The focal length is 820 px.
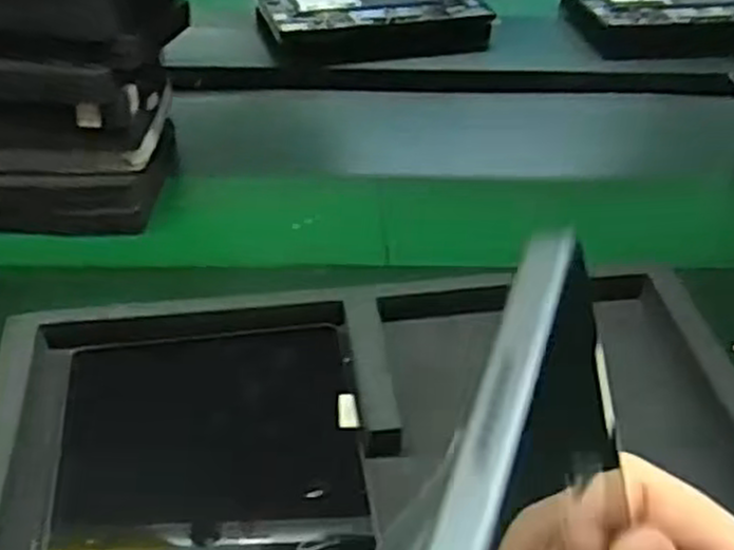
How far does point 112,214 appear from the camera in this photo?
628 millimetres

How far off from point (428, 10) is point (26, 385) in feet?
2.319

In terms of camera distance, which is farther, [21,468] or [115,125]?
[115,125]

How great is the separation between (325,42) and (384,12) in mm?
93

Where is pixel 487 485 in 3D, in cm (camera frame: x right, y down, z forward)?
(1.6, 2.7, 10.8)

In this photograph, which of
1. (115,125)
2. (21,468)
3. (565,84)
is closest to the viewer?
(21,468)

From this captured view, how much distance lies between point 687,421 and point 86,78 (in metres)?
0.457

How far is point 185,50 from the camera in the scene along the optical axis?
118.8cm

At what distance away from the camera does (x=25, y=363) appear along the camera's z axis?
0.482 metres

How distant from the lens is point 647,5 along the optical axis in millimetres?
1078

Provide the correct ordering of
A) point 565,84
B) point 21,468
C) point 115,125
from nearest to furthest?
point 21,468 → point 115,125 → point 565,84

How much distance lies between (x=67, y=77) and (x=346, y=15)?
1.491 feet

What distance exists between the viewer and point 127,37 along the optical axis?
0.588 meters

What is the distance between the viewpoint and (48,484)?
443 millimetres

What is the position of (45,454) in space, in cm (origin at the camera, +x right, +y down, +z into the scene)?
(-17.6, 9.8, 45.5)

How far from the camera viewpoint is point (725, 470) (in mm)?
462

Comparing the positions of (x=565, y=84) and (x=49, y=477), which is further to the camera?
(x=565, y=84)

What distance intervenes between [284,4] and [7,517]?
2.427 ft

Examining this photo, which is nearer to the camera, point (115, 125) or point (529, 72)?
point (115, 125)

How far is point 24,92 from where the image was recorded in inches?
22.96

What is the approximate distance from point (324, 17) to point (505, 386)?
2.946ft

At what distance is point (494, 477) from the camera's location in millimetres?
108

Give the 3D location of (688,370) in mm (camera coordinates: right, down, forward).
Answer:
(197, 58, 503)
